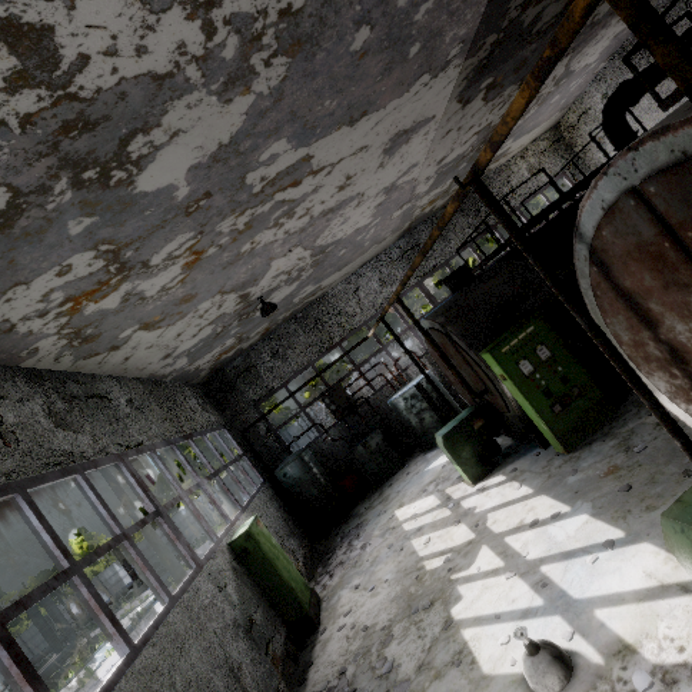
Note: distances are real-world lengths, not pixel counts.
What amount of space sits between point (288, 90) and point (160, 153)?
1.74 m

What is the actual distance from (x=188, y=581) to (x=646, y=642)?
632cm

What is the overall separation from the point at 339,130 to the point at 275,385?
37.9ft

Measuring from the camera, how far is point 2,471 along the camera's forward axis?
5.50 metres

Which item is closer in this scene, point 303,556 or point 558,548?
point 558,548

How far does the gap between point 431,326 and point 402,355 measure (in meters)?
6.75

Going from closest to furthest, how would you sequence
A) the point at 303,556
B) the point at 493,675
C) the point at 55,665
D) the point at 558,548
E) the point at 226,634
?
the point at 493,675 < the point at 558,548 < the point at 226,634 < the point at 303,556 < the point at 55,665

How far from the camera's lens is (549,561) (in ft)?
20.3

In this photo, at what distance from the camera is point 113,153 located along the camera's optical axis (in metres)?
4.72

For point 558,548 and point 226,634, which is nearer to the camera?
point 558,548

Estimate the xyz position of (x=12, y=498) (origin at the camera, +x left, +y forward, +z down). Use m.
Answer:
(3.88, 5.54, 1.77)

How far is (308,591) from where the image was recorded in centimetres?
1049

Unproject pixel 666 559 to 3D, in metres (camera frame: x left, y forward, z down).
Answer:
(-3.48, 4.83, 2.31)

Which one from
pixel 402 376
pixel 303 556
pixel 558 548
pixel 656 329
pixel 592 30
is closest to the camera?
pixel 656 329

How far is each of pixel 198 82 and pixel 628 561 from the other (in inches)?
276

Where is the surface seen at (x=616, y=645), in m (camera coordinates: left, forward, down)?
(-2.64, 4.39, 2.91)

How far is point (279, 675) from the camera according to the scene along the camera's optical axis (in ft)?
25.9

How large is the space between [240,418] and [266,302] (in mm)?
6488

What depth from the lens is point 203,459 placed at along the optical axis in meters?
12.1

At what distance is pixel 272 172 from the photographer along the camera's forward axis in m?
7.11

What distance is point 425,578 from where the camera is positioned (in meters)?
8.20

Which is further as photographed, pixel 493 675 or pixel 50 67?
pixel 493 675

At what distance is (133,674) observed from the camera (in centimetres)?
516
